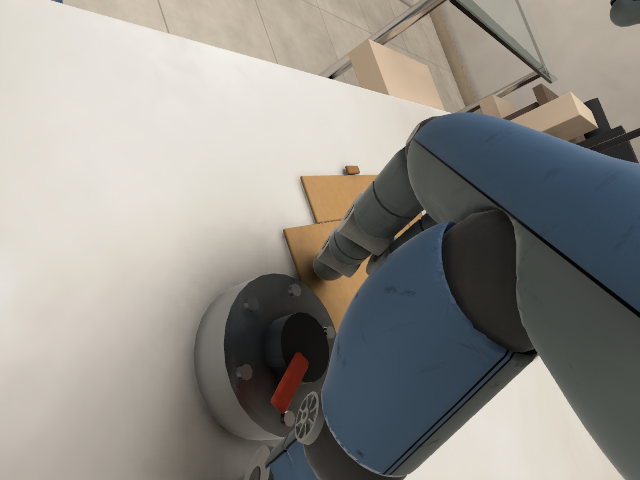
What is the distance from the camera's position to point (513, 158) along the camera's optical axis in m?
0.123

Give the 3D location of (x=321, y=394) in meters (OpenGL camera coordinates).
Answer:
(0.001, -0.051, -0.149)

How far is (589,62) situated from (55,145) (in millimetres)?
3729

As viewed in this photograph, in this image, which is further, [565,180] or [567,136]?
[567,136]

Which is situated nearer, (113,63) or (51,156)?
(51,156)

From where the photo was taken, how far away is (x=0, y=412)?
6.64 inches

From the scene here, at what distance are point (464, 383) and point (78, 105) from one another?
0.227 meters

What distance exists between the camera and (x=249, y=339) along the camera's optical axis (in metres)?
0.234

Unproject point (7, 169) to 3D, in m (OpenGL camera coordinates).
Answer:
(-0.137, 0.031, -0.198)

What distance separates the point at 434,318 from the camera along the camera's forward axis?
11.3 centimetres

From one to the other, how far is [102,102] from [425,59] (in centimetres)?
335.5

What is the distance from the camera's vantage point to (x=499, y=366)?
0.113 meters

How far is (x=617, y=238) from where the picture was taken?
3.27 inches

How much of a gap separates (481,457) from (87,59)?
0.455 m

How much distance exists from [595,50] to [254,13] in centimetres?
256.5

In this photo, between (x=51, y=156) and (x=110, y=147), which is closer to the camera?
(x=51, y=156)

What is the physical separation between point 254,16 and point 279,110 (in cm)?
161.6

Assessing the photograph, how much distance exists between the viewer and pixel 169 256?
9.63 inches

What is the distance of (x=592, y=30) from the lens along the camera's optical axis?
3.098 meters

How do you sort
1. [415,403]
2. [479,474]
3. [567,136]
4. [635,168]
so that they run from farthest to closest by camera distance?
[567,136], [479,474], [415,403], [635,168]

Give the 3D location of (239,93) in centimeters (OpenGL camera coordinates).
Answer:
(-6.0, 10.9, -33.4)

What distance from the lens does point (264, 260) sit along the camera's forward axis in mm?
298

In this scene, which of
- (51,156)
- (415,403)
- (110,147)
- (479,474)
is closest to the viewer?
(415,403)
